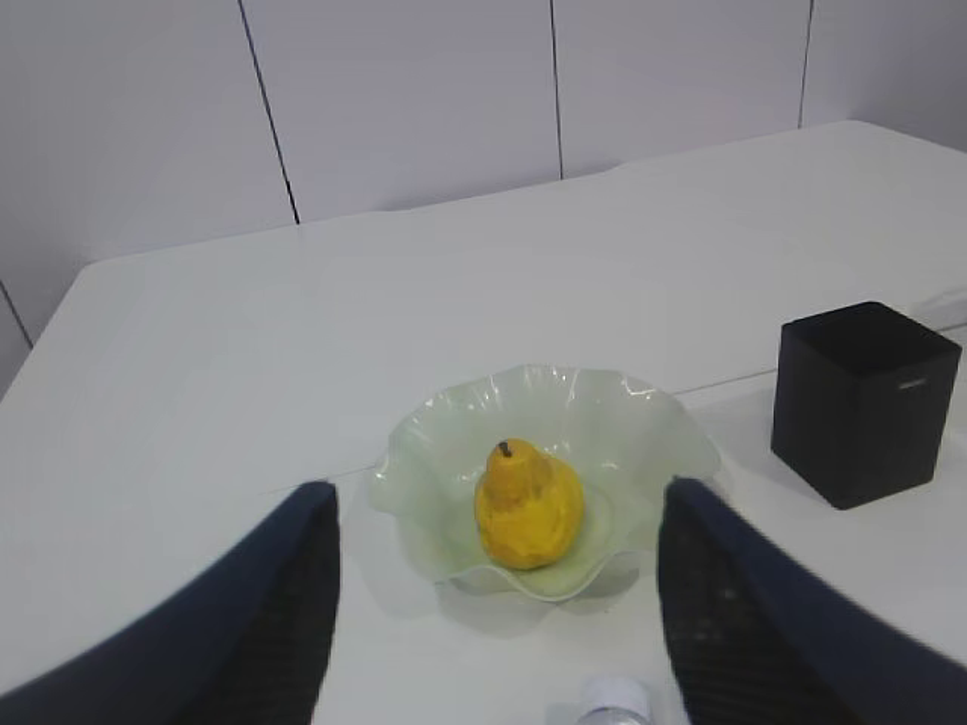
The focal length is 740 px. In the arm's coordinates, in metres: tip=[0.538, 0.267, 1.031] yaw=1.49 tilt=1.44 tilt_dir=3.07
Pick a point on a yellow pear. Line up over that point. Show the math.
Yellow pear: at (529, 506)
Where the gripper would land: below the picture
Error right in the picture ~ 0.009 m
Error up in the picture ~ 0.245 m
Picture right, in the arm's axes = (cos(yaw), sin(yaw)) = (cos(1.49), sin(1.49)) = (0.081, 0.997)
Picture up, in the arm's axes = (-sin(yaw), cos(yaw)) = (-0.997, 0.081)
Move = error right * picture right + error up * picture up = 0.009 * (0.081, 0.997) + 0.245 * (-0.997, 0.081) = (-0.244, 0.029) m
Goal = tip + move = (0.538, 0.267) + (-0.244, 0.029) = (0.294, 0.296) m
Distance to move = sqrt((-0.244)**2 + 0.029**2) = 0.246 m
Lined up before the move (within 0.02 m)? 0.246 >= 0.02, so no
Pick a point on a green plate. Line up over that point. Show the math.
Green plate: at (651, 437)
Where the gripper would land: below the picture
Error right in the picture ~ 0.097 m
Error up in the picture ~ 0.327 m
Picture right, in the arm's axes = (cos(yaw), sin(yaw)) = (cos(1.49), sin(1.49)) = (0.081, 0.997)
Picture up, in the arm's axes = (-sin(yaw), cos(yaw)) = (-0.997, 0.081)
Move = error right * picture right + error up * picture up = 0.097 * (0.081, 0.997) + 0.327 * (-0.997, 0.081) = (-0.318, 0.123) m
Goal = tip + move = (0.538, 0.267) + (-0.318, 0.123) = (0.220, 0.390) m
Distance to move = sqrt((-0.318)**2 + 0.123**2) = 0.341 m
Lined up before the move (within 0.02 m)? 0.341 >= 0.02, so no
